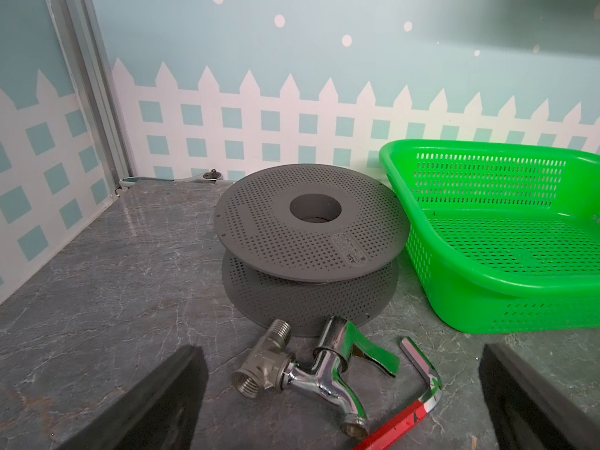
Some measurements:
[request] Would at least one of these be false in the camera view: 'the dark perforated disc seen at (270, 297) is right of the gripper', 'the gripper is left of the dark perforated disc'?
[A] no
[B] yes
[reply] B
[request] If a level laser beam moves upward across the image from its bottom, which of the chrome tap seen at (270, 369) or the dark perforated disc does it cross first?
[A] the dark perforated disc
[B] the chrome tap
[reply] B
